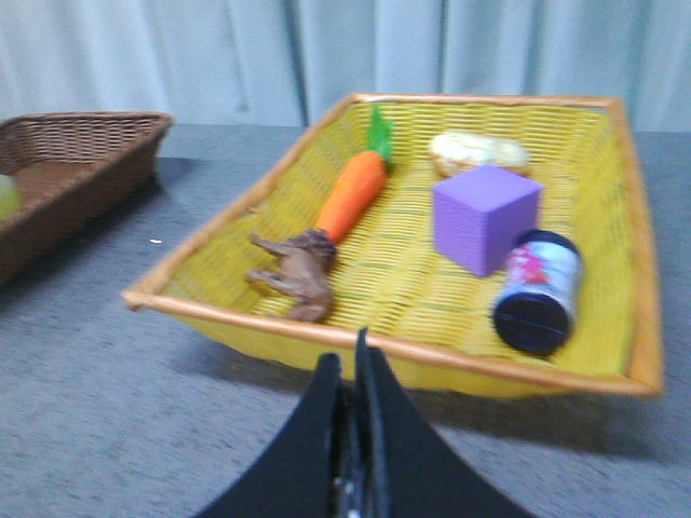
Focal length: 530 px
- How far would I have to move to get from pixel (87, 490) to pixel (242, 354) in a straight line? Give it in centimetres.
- 12 centimetres
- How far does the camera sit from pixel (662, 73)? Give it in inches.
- 25 inches
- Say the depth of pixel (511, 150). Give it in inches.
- 20 inches
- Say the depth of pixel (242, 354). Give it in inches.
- 14 inches
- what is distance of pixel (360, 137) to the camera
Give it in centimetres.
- 60 centimetres
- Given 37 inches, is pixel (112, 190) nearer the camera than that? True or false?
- true
